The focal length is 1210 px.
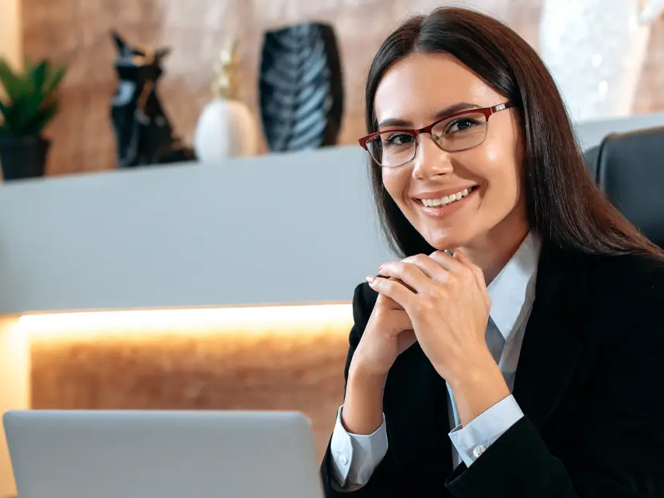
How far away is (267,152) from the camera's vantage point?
2803mm

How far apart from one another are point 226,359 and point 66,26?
1004 mm

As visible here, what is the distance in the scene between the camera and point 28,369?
10.2 feet

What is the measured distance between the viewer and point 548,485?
3.33ft

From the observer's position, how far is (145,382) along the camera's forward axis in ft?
9.64

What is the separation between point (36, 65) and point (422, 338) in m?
2.22

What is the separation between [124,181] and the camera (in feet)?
8.39

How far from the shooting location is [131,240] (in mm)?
2553

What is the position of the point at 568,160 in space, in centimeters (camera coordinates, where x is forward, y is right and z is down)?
(119, 23, -9)

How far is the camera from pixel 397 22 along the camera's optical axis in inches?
104

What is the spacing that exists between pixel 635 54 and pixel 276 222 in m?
0.74

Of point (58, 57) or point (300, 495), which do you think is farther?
point (58, 57)

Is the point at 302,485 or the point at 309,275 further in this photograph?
the point at 309,275

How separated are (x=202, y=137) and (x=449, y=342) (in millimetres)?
1658

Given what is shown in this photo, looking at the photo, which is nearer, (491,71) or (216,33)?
(491,71)

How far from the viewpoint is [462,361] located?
107cm

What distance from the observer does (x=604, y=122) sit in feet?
6.64

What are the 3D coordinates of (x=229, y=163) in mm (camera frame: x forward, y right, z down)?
(2420, -207, -173)

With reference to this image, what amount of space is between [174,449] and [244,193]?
5.24ft

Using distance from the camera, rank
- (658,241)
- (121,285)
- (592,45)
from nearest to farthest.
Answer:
1. (658,241)
2. (592,45)
3. (121,285)

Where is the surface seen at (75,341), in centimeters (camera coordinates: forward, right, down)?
(304, -65, 24)

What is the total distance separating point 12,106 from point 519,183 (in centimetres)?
192

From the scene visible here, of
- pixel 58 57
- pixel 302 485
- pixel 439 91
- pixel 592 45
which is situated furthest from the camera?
pixel 58 57
